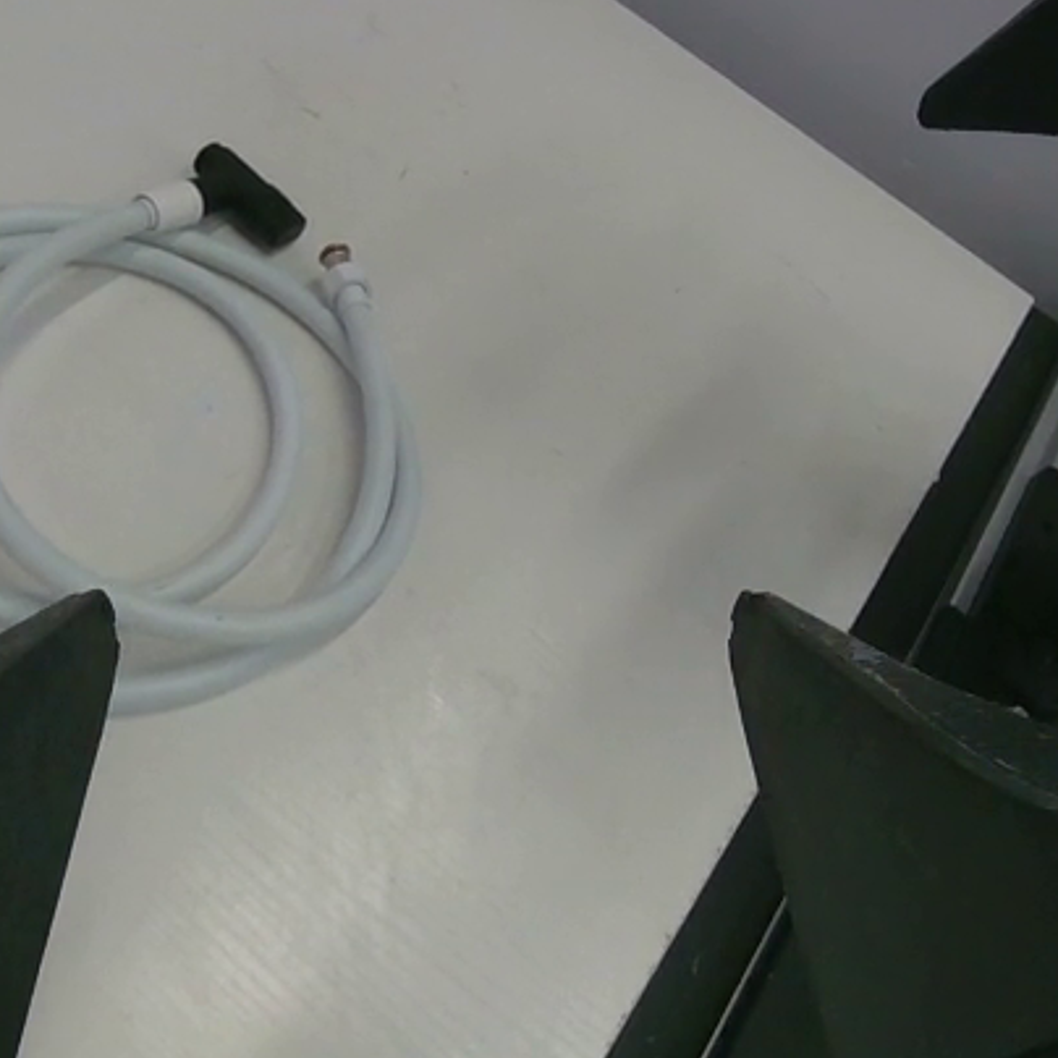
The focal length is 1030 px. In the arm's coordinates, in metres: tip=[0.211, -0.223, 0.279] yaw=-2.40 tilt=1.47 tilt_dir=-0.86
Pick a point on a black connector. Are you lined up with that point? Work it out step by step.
Black connector: at (231, 192)
Where the gripper would land if it went straight down: (232, 940)
Offset right in the picture: about -0.041 m
Offset up in the picture: about 0.346 m
Picture right, in the arm's axes = (cos(yaw), sin(yaw)) = (cos(-2.40), sin(-2.40)) = (-0.737, -0.675)
Picture up, in the arm's axes = (-sin(yaw), cos(yaw)) = (0.675, -0.737)
Move = offset right * picture right + offset up * picture up = -0.041 * (-0.737, -0.675) + 0.346 * (0.675, -0.737) = (0.264, -0.227) m
Goal = tip + move = (0.211, -0.223) + (0.264, -0.227) = (0.475, -0.450) m
Distance to move = sqrt(0.264^2 + (-0.227)^2) = 0.348 m
Lined up (within 0.02 m)? 0.348 >= 0.02, so no
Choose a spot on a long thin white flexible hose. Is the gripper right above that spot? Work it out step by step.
Long thin white flexible hose: at (22, 244)
Where the gripper would land if it went straight down: (232, 940)
Offset right in the picture: about -0.133 m
Offset up in the picture: about 0.301 m
Picture right, in the arm's axes = (cos(yaw), sin(yaw)) = (cos(-2.40), sin(-2.40)) = (-0.737, -0.675)
Picture up, in the arm's axes = (-sin(yaw), cos(yaw)) = (0.675, -0.737)
Move = offset right * picture right + offset up * picture up = -0.133 * (-0.737, -0.675) + 0.301 * (0.675, -0.737) = (0.301, -0.132) m
Goal = tip + move = (0.211, -0.223) + (0.301, -0.132) = (0.512, -0.355) m
Distance to move = sqrt(0.301^2 + (-0.132)^2) = 0.329 m
Lined up (within 0.02 m)? 0.329 >= 0.02, so no
